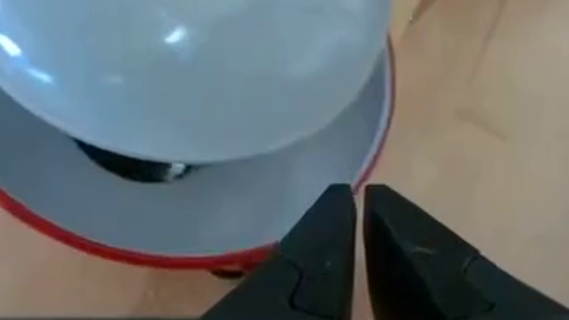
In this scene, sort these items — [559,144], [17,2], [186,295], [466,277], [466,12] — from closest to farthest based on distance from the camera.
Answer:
1. [466,277]
2. [17,2]
3. [186,295]
4. [559,144]
5. [466,12]

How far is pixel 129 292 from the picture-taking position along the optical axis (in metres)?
0.230

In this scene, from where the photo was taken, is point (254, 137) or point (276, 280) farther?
point (254, 137)

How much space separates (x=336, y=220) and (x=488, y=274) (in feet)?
0.084

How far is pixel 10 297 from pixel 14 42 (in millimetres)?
161

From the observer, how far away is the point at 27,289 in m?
0.226

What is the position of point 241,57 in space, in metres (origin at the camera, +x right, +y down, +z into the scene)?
(-0.008, -0.020, 0.102)

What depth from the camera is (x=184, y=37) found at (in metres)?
0.099

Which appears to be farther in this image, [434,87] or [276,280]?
[434,87]

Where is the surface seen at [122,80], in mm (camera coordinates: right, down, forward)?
(-29, -14, 97)

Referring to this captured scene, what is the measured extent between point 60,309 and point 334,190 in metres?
0.167

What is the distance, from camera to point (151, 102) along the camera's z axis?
3.86 inches

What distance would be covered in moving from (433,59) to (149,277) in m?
0.193

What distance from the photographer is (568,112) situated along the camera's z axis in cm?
30.3

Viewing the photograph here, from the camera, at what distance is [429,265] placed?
0.234 ft

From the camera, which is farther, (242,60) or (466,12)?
(466,12)

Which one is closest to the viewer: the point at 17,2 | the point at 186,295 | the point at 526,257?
the point at 17,2

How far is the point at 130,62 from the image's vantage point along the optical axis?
97mm

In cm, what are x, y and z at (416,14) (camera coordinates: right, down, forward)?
(8.1, -9.0, 32.2)

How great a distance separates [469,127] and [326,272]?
24.2cm

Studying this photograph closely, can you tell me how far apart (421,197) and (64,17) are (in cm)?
20.6

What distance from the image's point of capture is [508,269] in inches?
10.06

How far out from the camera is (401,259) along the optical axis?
3.01 inches
